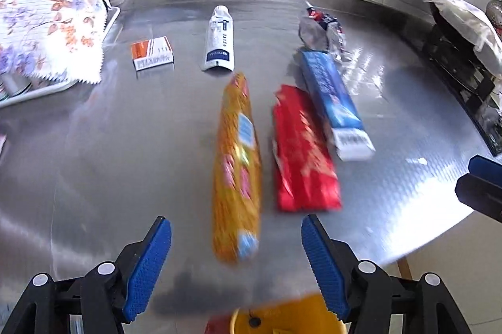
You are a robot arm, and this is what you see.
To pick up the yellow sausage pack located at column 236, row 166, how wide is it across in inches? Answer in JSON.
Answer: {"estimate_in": 1.5}
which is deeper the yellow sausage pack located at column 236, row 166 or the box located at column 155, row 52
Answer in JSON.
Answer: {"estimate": "box"}
